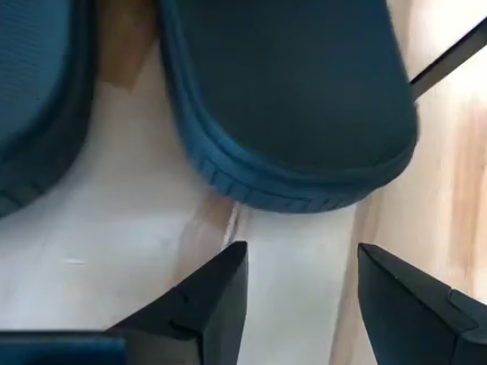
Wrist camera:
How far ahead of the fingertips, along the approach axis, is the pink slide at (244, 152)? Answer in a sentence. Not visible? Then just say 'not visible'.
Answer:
not visible
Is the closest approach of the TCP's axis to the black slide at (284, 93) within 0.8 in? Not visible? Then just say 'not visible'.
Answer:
No.
